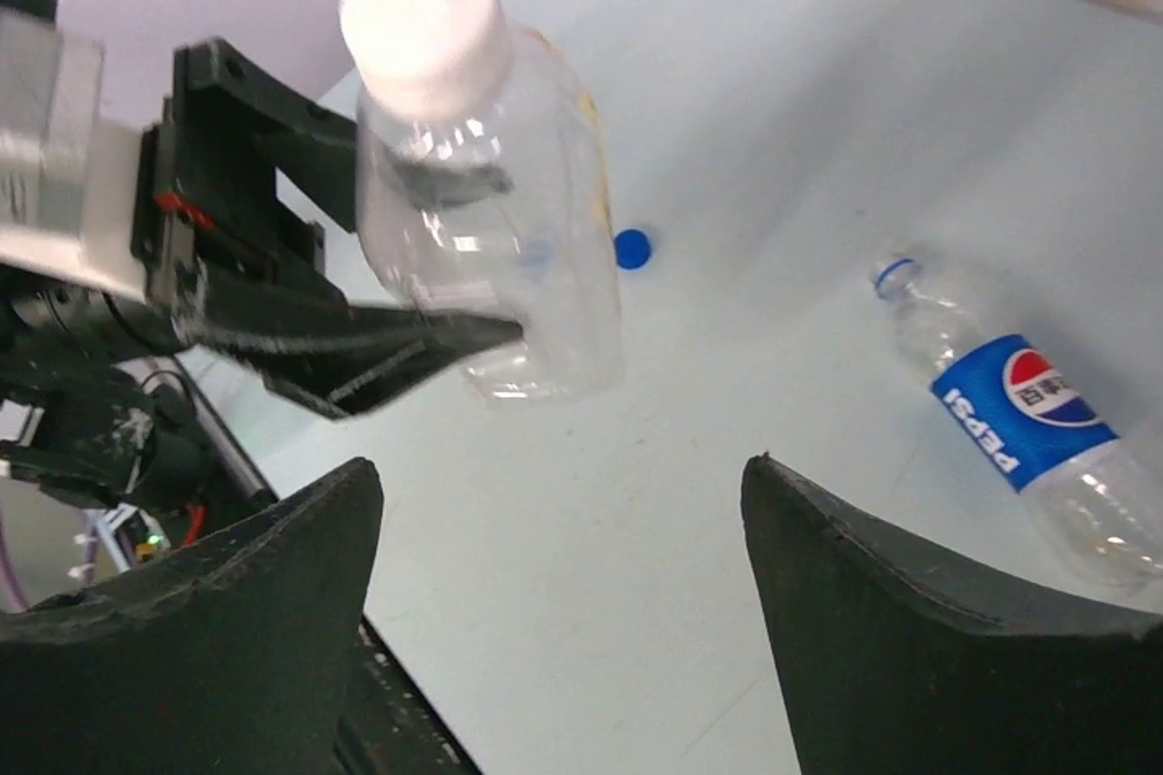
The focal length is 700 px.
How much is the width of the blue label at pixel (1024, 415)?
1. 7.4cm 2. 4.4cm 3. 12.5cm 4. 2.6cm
1

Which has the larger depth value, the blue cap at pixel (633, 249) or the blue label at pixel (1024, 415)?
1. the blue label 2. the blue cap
2

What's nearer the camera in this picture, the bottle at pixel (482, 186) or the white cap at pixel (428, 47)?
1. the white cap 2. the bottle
1

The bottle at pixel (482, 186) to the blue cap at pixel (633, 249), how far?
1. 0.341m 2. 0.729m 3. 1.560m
1

